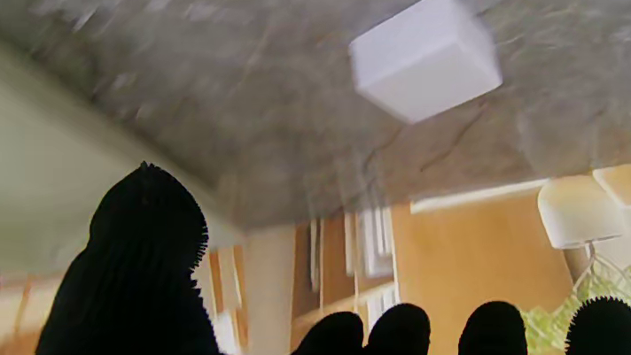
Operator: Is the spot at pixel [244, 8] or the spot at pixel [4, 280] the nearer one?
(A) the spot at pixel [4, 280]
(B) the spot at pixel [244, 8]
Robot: B
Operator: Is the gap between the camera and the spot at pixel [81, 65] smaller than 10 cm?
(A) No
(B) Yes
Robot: A
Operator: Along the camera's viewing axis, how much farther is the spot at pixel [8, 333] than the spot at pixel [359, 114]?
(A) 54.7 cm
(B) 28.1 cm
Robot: B
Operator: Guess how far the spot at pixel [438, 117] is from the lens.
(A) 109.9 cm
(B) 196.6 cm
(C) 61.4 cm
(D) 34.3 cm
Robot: D
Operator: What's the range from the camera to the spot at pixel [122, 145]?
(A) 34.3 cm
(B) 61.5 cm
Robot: A
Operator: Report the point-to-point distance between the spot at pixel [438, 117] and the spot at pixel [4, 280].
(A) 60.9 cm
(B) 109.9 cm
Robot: A
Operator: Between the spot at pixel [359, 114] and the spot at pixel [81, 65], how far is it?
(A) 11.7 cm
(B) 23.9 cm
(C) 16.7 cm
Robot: C
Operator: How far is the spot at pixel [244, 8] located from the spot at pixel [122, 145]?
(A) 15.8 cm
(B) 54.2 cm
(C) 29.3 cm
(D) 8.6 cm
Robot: A
